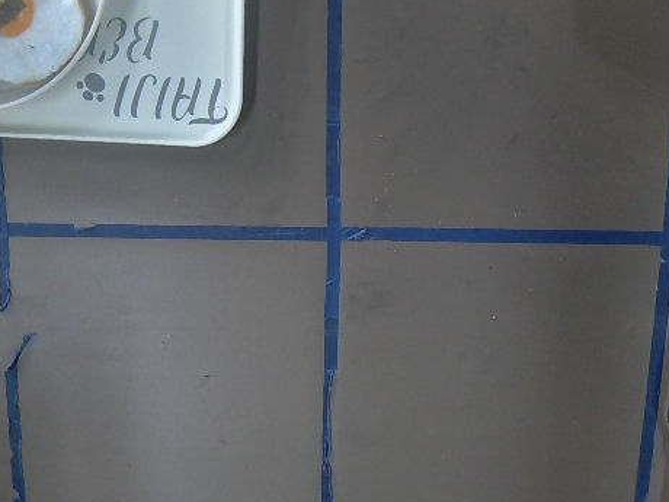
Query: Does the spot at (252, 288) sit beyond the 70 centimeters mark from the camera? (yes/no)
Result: No.
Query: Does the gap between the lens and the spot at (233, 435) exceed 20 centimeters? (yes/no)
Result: Yes.
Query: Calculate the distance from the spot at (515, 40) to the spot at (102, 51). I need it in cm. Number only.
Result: 28.7
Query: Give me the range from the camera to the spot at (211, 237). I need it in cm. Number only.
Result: 49.4
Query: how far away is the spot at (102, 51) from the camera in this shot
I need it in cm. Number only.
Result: 48.2
